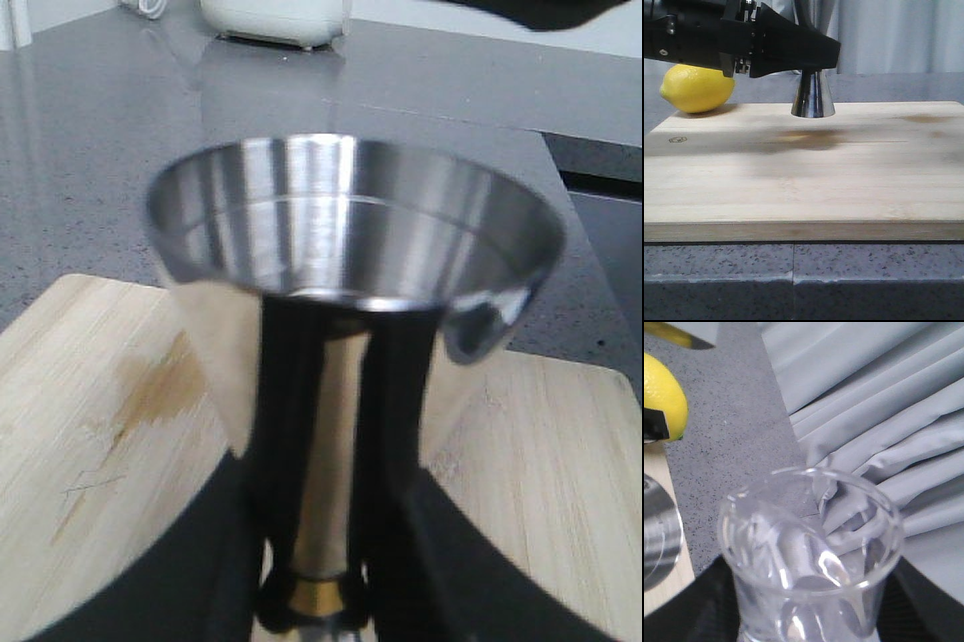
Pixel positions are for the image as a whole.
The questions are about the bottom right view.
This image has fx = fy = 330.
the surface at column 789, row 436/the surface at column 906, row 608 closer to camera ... the surface at column 906, row 608
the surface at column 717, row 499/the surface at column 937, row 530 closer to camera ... the surface at column 717, row 499
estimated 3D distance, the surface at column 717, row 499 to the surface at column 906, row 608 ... 13.4 inches
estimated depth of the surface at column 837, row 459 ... 23.3 inches
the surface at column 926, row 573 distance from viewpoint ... 21.4 inches
